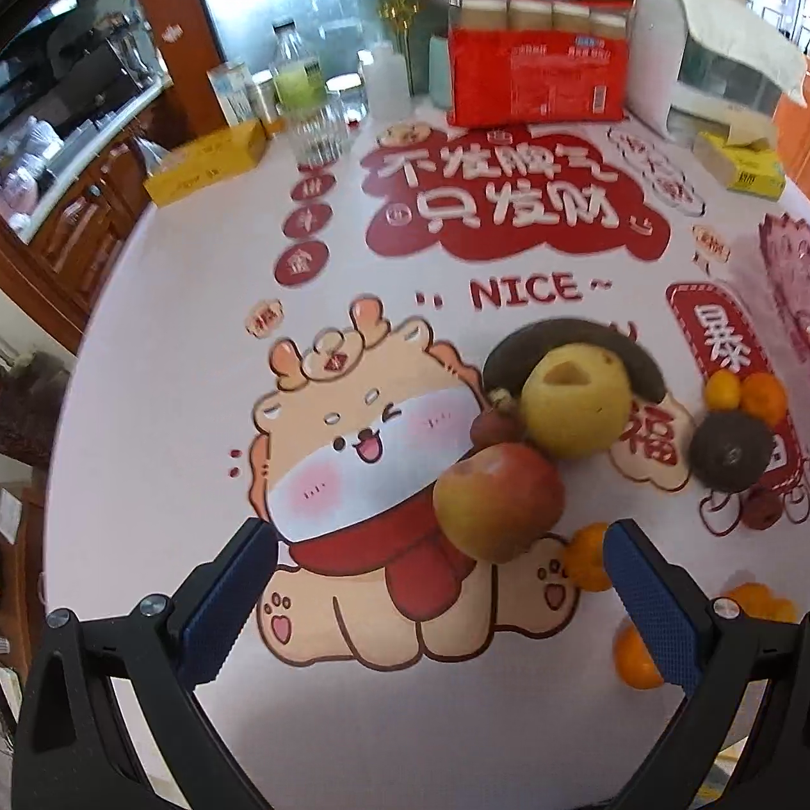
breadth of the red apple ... 0.07 m
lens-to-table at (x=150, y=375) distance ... 0.30 m
